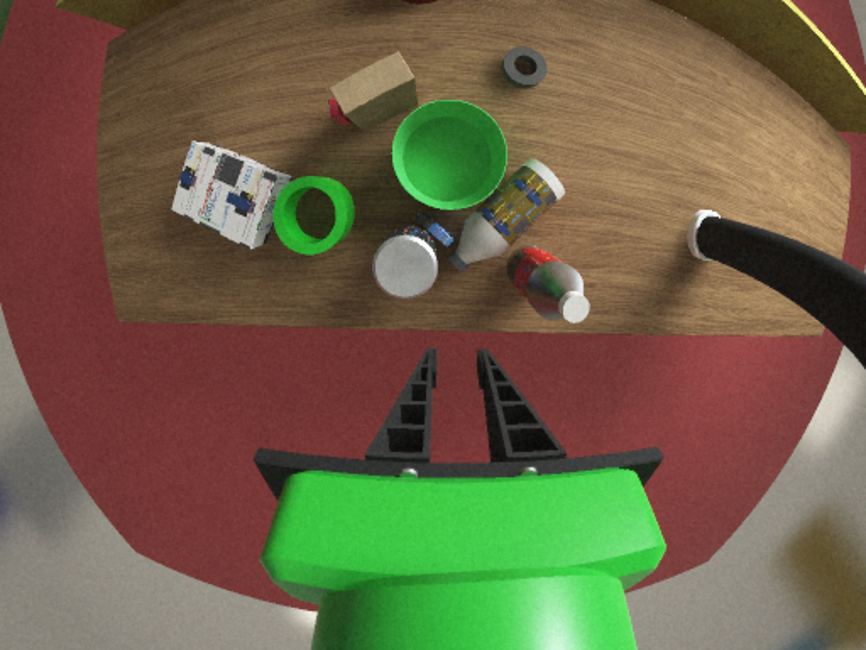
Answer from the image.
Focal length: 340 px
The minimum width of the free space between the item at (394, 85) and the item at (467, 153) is 0.8 inches.
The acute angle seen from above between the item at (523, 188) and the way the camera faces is 46°.
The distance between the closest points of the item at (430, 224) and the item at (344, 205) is 3.4 inches.
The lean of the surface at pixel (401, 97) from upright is 0°.
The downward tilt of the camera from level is 67°.
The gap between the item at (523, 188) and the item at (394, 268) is 0.6 inches.
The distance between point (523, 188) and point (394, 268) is 7.3 inches.
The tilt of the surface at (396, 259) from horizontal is 0°.
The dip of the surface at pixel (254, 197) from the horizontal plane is 0°.
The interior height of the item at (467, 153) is 2.6 inches.
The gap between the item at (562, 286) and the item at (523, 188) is 0.8 inches.
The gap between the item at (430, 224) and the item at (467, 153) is 0.6 inches.
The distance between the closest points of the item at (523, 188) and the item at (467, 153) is 0.4 inches.
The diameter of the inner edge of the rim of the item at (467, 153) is 5.3 inches.
